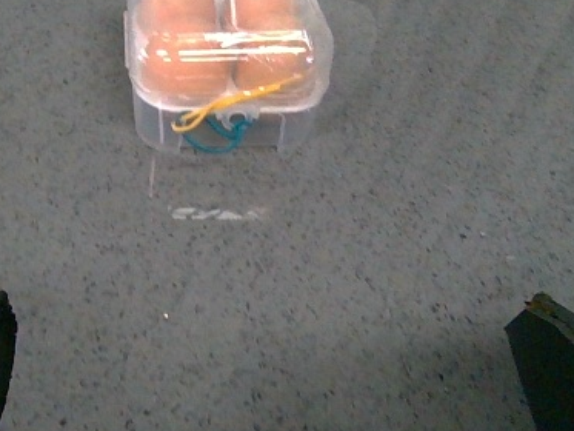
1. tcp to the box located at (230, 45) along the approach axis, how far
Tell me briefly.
Still 8.0 in.
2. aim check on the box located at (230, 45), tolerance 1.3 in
Yes.
